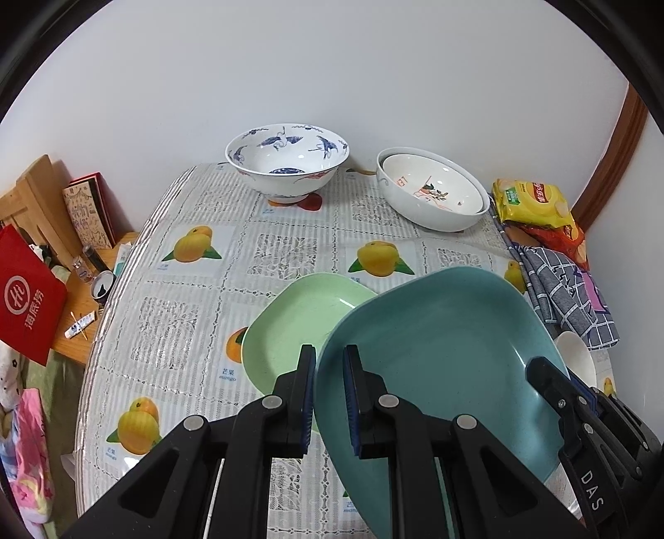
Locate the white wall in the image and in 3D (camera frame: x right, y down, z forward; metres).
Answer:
(332, 75), at (0.007, -0.351, 0.311)

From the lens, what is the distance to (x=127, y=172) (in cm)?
41.5

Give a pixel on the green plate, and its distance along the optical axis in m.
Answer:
[299, 328], 0.249 m

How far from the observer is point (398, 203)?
13.23 inches

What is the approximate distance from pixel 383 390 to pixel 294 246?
0.854ft

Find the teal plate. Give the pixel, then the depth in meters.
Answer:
[440,353], 0.139 meters

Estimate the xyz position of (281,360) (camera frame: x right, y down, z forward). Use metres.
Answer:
(-0.043, 0.067, 0.231)

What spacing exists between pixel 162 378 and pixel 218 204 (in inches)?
10.51

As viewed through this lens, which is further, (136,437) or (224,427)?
(136,437)

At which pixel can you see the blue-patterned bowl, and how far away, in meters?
(287, 160), 0.400 meters

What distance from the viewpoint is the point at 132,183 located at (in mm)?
440

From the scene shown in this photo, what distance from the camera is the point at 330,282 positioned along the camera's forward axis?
0.869 ft

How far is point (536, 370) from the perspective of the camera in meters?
0.114

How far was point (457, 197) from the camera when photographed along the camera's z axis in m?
0.399

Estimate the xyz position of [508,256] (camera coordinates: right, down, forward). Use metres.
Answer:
(0.318, -0.056, 0.368)

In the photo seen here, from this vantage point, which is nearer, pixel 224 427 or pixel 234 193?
pixel 224 427

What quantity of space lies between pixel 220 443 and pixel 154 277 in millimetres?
289

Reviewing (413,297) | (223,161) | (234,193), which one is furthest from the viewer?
(223,161)

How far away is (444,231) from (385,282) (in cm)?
13.8

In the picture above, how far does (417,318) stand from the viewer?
5.62 inches

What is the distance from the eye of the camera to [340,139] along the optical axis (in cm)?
35.2
